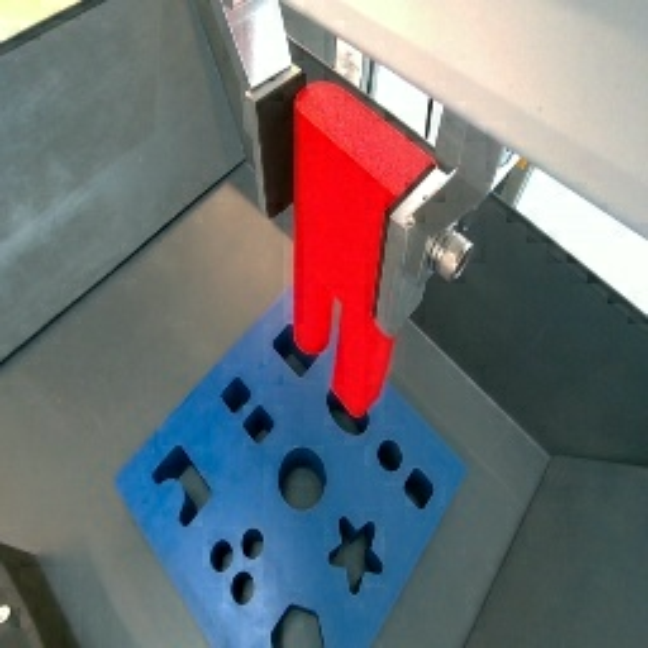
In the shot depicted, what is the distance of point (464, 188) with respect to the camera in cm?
9.9

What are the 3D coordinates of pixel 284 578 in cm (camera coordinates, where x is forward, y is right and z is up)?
(32.2, -2.6, -15.6)

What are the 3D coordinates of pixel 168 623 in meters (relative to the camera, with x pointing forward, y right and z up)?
(0.349, -0.132, -0.201)

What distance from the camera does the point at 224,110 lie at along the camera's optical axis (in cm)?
56.0

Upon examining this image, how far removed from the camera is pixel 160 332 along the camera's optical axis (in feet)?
1.53

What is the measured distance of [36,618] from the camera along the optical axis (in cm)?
30.6

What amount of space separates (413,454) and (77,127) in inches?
18.63

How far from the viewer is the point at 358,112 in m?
0.13

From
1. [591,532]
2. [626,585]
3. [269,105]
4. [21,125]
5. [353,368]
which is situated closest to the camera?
[269,105]

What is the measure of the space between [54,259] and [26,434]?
152 millimetres

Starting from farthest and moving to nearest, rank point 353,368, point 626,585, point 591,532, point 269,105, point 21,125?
point 21,125 → point 591,532 → point 626,585 → point 353,368 → point 269,105

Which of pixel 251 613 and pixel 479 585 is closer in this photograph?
pixel 251 613

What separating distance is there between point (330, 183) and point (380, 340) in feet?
0.17

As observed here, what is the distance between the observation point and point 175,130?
1.730 ft

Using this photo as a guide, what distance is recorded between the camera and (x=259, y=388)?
388 mm

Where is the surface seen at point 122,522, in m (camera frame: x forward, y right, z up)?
(0.381, -0.189, -0.145)

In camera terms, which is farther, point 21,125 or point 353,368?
point 21,125

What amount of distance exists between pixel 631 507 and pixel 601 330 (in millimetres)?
118

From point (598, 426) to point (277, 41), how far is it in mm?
403

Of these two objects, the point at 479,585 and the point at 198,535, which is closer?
the point at 198,535

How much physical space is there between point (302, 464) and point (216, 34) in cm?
43.3

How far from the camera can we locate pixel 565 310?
0.36 m

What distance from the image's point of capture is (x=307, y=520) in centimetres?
34.0
